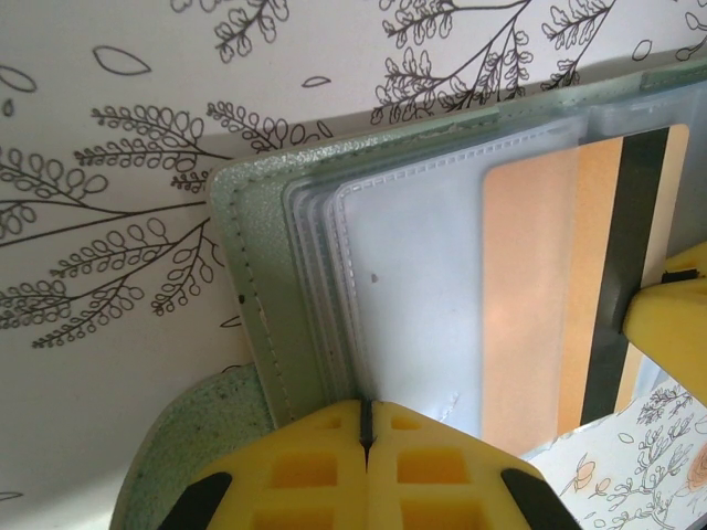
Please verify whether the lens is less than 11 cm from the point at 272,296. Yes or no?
yes
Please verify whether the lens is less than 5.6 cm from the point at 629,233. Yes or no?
no
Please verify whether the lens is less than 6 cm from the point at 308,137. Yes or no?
no
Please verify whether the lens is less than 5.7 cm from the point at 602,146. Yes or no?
no
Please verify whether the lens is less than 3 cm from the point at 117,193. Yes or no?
no
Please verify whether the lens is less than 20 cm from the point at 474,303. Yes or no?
yes
